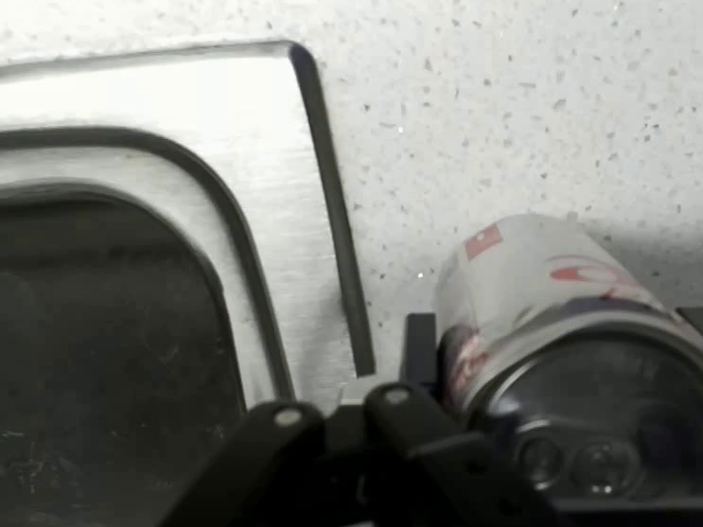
The spot at pixel (x=266, y=363) sits 252 mm from the camera.
The distance from the spot at pixel (x=65, y=255) to the spot at pixel (x=623, y=117) is 294 mm.
The spot at pixel (x=517, y=324) has a depth from the camera of 135 mm.
